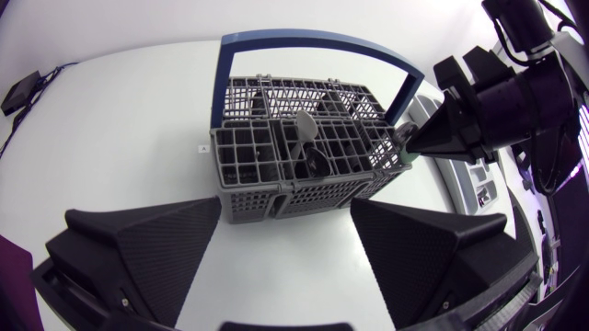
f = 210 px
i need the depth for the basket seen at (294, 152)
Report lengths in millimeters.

198mm

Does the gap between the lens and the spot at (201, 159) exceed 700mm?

no

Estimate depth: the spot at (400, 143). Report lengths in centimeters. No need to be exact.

23cm

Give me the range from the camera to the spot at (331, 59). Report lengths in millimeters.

569mm

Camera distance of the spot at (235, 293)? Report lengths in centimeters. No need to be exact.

20cm

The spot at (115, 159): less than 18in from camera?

yes

